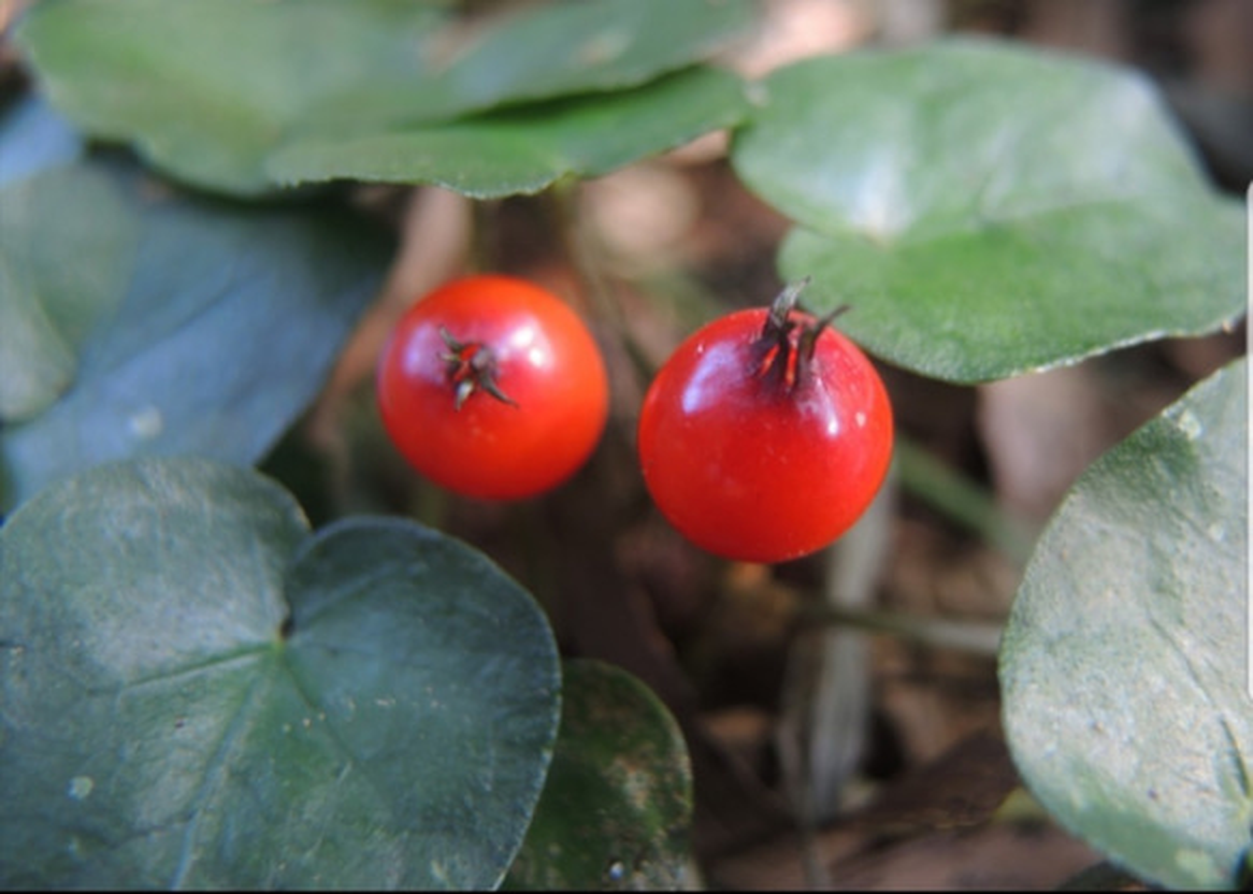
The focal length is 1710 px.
Input: The large leaf blade @ (991, 205) to the small red fruit @ (766, 435), how far? A rough figure will do. Use a full sentence.
Output: Between the large leaf blade @ (991, 205) and the small red fruit @ (766, 435), the distance is 24 mm.
Input: Guess how far the large leaf blade @ (991, 205) is from the lens. A rough figure will do. Use a full sentence.
Output: The distance from the camera to the large leaf blade @ (991, 205) is 80 mm.
Input: Tell me the distance between the point at (746, 626) and the point at (1133, 540). A rough figure will do. Use a full sentence.
Output: From the point at (746, 626) to the point at (1133, 540) it is 29 mm.
Input: Measure how far the point at (265, 377) and the point at (402, 200) are from each other. A rough figure will do. Use a full sentence.
Output: In the real scene, the point at (265, 377) and the point at (402, 200) are separated by 25 mm, point to point.
Input: Give me the range from the camera to the small red fruit @ (766, 435). A rough figure will do. Use a full sentence.
Output: The distance between the lens and the small red fruit @ (766, 435) is 62 mm.
Input: Pick the nearer of the point at (402, 200) and the point at (265, 377). Use a full sentence.
Output: Of the point at (402, 200) and the point at (265, 377), the shallower in depth is the point at (265, 377).
